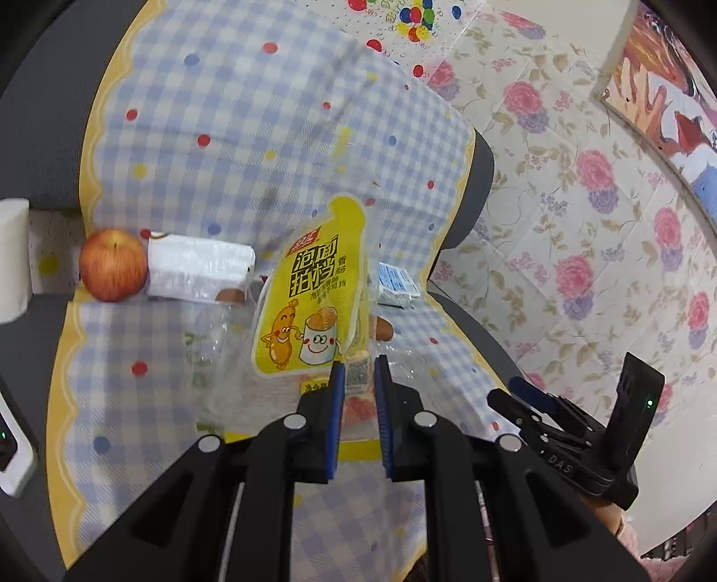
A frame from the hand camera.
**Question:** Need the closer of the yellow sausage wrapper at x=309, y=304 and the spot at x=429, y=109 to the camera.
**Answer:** yellow sausage wrapper at x=309, y=304

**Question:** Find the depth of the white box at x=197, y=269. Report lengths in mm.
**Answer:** 257

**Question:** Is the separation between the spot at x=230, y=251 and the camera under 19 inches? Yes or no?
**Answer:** yes

